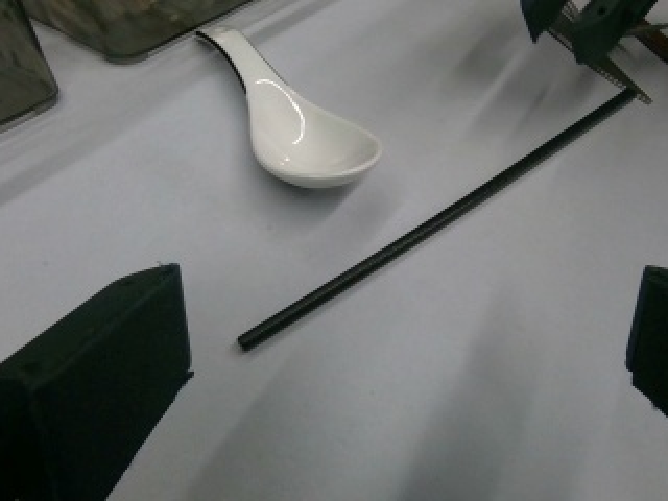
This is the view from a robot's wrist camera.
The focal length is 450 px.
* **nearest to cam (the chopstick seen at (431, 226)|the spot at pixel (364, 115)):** The chopstick seen at (431, 226)
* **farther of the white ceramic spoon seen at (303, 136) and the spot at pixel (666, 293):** The white ceramic spoon seen at (303, 136)
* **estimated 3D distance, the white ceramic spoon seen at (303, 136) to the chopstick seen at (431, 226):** 59 millimeters
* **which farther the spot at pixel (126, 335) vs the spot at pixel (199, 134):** The spot at pixel (199, 134)
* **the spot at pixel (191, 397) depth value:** 121 millimeters
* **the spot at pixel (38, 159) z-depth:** 168 millimeters
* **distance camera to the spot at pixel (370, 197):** 171 millimeters
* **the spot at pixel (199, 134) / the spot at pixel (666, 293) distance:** 165 millimeters
